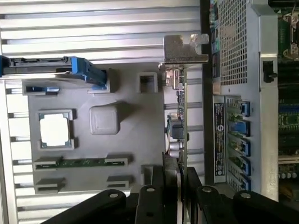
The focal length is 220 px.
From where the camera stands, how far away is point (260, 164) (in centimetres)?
20.1

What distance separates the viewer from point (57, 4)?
354mm

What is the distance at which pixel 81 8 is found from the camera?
0.35 metres

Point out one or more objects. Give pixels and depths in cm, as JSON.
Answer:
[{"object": "memory stick", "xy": [81, 161], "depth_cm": 36.0}]

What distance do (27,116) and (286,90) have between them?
16.63 inches

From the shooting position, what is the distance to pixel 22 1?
0.36m

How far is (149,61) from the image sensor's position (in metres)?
0.36

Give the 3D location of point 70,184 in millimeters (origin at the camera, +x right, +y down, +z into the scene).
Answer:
(-129, 119, 368)

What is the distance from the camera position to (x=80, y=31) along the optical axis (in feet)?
1.17

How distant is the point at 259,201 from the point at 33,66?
0.690 ft

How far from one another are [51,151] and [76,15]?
0.739 ft

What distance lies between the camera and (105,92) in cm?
32.4

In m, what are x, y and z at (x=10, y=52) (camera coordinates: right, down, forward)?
(-0.226, -0.097, 0.362)

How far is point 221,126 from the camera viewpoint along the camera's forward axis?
13.81 inches

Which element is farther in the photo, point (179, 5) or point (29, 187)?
point (29, 187)

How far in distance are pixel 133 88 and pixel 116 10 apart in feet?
0.42

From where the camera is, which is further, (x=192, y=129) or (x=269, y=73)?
(x=192, y=129)
